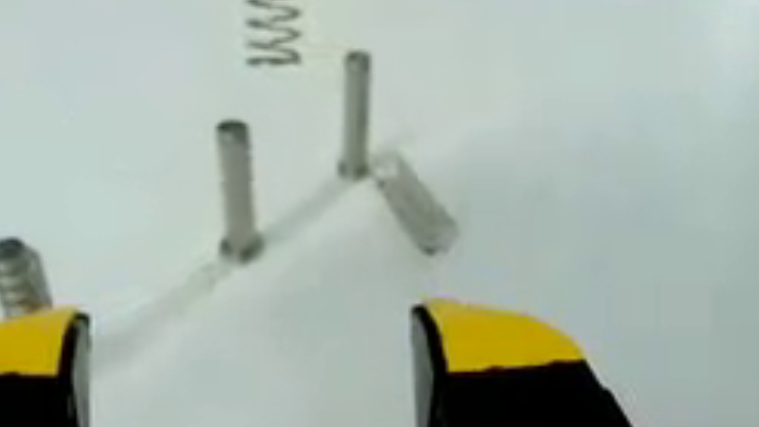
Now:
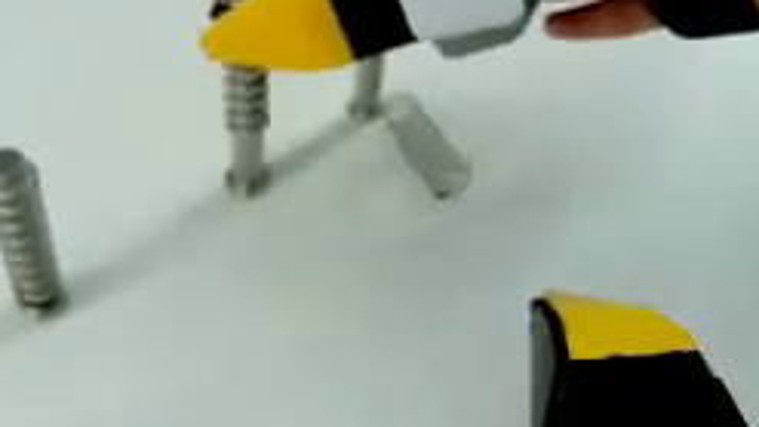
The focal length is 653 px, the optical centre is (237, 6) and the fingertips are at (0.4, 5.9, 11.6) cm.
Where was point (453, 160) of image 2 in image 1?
[441, 215]
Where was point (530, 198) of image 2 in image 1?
[516, 245]
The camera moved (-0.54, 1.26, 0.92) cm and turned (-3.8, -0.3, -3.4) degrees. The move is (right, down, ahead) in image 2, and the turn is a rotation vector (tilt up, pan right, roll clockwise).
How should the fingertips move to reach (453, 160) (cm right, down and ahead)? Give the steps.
Match in image 1: (441, 215)
Lens distortion: too large to triangulate
Depth ≈ 23.5 cm
Right of the camera ≈ 8.3 cm
Down from the camera ≈ 5.9 cm
From the fingertips = (right, down, depth) - fingertips = (8.3, 5.9, 23.5) - (0.4, 5.9, 11.6) = (7.9, 0.0, 11.9) cm
Between the fingers? no
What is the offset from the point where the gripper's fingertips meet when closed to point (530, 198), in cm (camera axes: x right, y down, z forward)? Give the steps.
Match in image 1: (516, 245)
Lens distortion: too large to triangulate
Depth ≈ 22.4 cm
Right of the camera ≈ 11.2 cm
Down from the camera ≈ 7.3 cm
From the fingertips = (right, down, depth) - fingertips = (11.2, 7.3, 22.4) - (0.4, 5.9, 11.6) = (10.8, 1.4, 10.8) cm
Between the fingers? no
